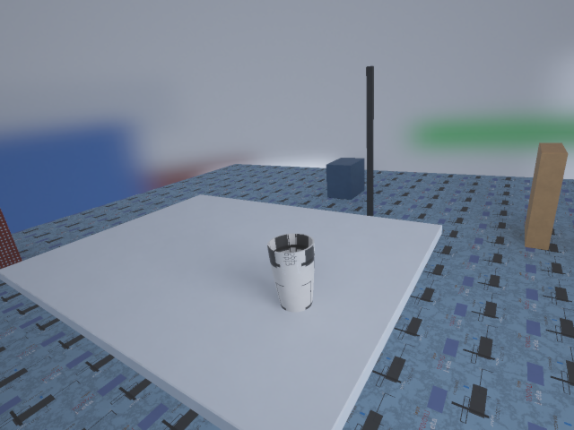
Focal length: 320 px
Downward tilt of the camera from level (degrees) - 20°
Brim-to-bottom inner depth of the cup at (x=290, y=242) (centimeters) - 12.6 centimetres
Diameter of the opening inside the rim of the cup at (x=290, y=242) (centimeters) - 8.4 centimetres
